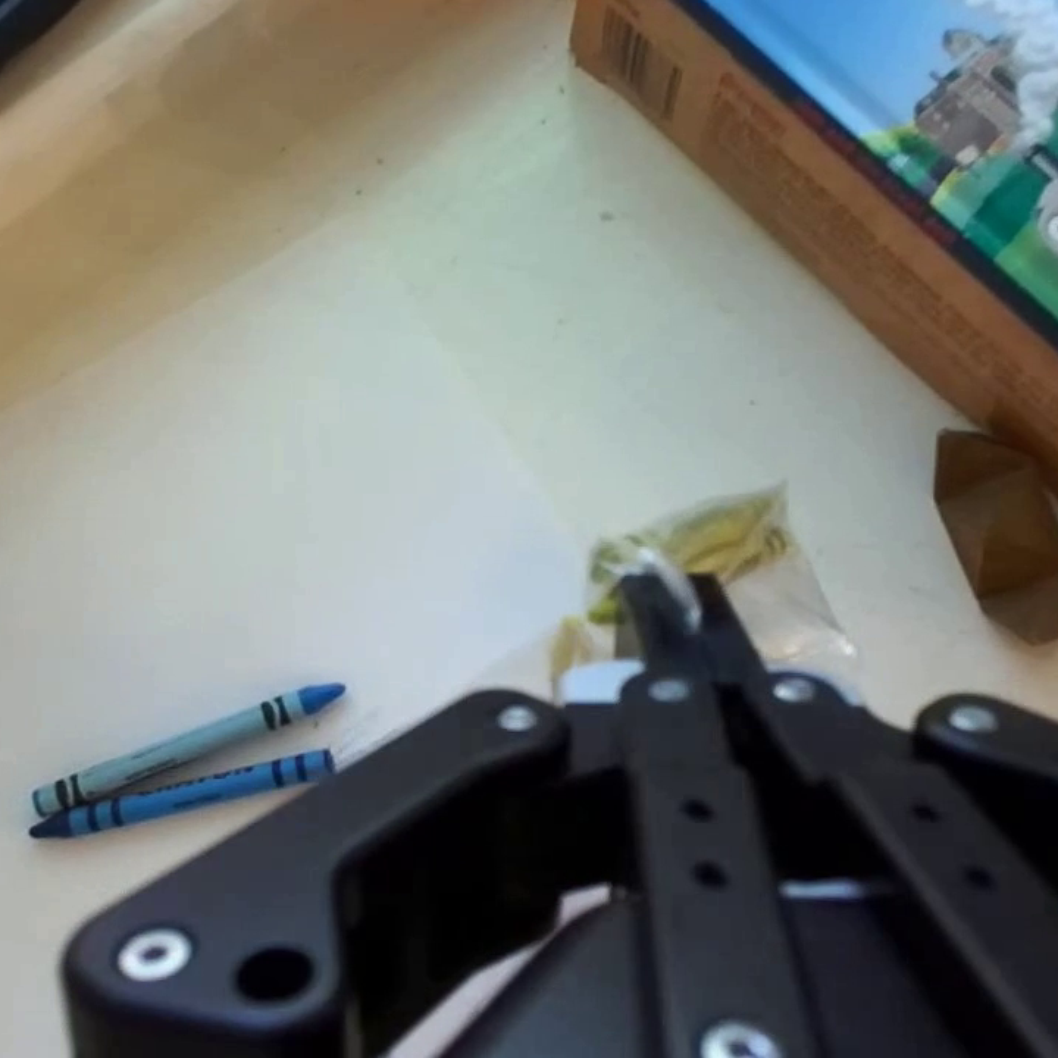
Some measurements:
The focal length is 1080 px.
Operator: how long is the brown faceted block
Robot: 6.2 cm
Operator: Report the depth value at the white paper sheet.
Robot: 32.4 cm
